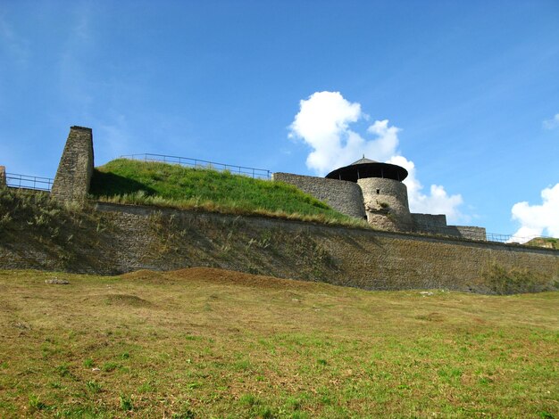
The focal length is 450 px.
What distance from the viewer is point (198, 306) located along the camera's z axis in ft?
48.2

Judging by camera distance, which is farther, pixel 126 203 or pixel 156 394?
pixel 126 203

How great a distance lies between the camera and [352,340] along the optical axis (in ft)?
37.6

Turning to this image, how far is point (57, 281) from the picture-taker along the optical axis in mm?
15930

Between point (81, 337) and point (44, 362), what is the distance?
159 centimetres

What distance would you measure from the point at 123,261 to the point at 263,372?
12860mm

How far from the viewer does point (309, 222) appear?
24.9m

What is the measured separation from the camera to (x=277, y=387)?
7672mm

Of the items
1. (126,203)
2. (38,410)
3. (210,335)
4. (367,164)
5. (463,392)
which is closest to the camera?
(38,410)

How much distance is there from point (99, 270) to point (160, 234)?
3.20 meters

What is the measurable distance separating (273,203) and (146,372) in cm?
2154

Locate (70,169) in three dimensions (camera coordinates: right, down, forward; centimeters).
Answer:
(-993, -188, 2150)

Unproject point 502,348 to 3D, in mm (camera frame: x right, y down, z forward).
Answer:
(5672, 3535, 11547)

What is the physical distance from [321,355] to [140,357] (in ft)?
12.3

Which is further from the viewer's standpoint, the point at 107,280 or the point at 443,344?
the point at 107,280

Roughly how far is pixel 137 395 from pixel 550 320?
52.4 feet

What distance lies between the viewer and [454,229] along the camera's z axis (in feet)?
125

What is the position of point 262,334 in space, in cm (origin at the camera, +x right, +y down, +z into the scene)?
(-44, 317, 1146)

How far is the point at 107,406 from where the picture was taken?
257 inches

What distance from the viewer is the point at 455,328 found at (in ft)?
44.9

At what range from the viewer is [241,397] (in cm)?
709

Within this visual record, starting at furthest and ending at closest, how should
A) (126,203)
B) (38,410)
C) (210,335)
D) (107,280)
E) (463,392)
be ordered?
(126,203) > (107,280) > (210,335) > (463,392) > (38,410)

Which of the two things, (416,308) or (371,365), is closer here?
(371,365)
